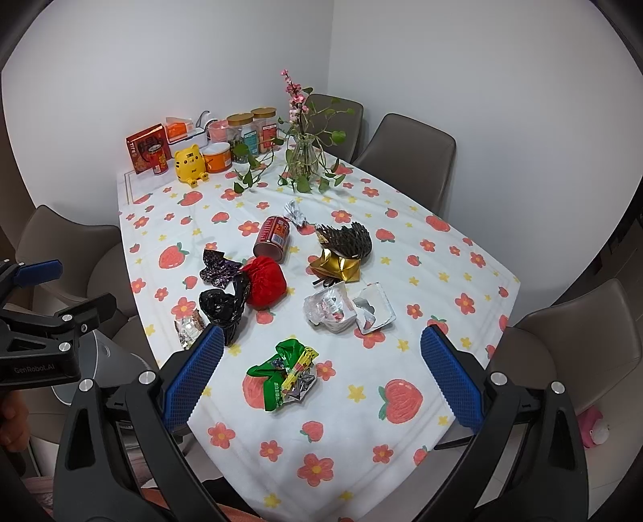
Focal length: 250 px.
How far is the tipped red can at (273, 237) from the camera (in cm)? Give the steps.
True size ≈ 6.6 cm
Edge pixels: (258, 233), (288, 242)
Apparent size = √((288 − 258)² + (242 − 233)²) = 31 px
Distance from the camera = focal length × true size ÷ apparent size = 250 × 6.6 ÷ 31 = 53.2 cm
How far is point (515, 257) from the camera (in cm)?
92.8
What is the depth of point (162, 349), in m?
0.373
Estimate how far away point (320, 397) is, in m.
0.351
